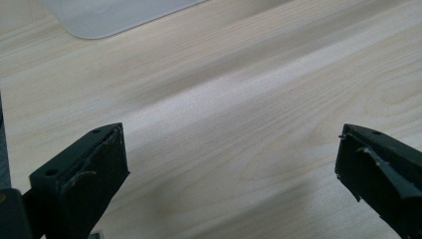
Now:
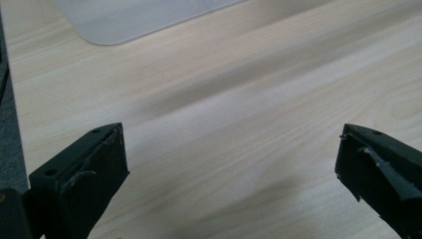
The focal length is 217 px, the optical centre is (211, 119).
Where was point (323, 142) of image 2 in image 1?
[311, 129]
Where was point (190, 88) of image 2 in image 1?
[175, 78]
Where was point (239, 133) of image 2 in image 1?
[224, 122]
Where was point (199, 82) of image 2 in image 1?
[184, 72]
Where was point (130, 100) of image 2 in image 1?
[115, 91]
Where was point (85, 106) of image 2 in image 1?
[69, 98]
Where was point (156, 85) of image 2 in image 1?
[141, 76]
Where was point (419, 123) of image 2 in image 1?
[411, 108]
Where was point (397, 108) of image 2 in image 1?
[388, 93]
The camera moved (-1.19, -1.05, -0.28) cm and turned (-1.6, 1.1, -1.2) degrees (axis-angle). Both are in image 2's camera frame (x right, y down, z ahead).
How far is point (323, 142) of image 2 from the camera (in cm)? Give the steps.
Same point in image 1: (311, 129)
Lens distortion: small
With the camera's turn undone = (311, 129) rotated by (1.6, -1.1, 1.2) degrees = (306, 125)
Disparity in x = 306 - 323 = -17 px
Pixels from centre = 306 - 211 = 95 px
Depth = (focal length * move right - pixels from centre * move ahead) / disparity = (217 * (-1.19) - 95 * (-0.28)) / (-17) = (-258.23 - (-26.6)) / (-17) = -231.63 / (-17) = 13.6 cm
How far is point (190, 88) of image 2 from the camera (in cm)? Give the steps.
Same point in image 1: (175, 78)
Lens distortion: small
With the camera's turn undone = (175, 78) rotated by (1.6, -1.1, 1.2) degrees = (171, 71)
Disparity in x = 171 - 190 = -19 px
Pixels from centre = 171 - 211 = -40 px
Depth = (focal length * move right - pixels from centre * move ahead) / disparity = (217 * (-1.19) - (-40) * (-0.28)) / (-19) = (-258.23 - 11.2) / (-19) = -269.43 / (-19) = 14.2 cm
